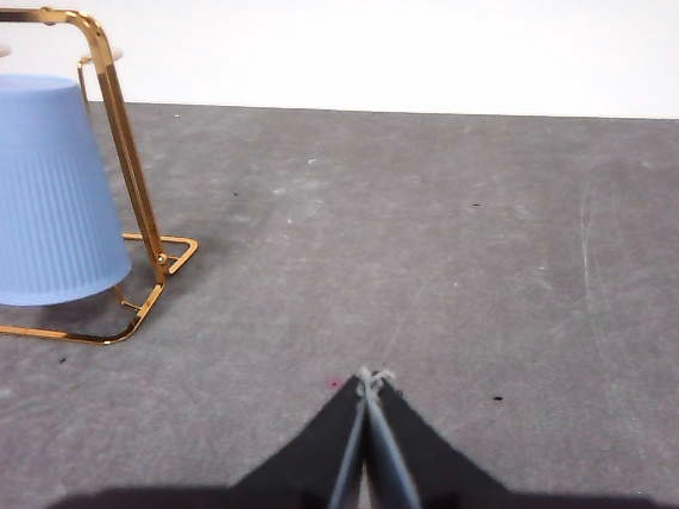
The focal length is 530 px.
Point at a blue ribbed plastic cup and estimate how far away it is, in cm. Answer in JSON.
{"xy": [51, 234], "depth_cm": 27.4}
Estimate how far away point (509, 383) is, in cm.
29.7
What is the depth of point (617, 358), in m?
0.315
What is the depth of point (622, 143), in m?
0.622
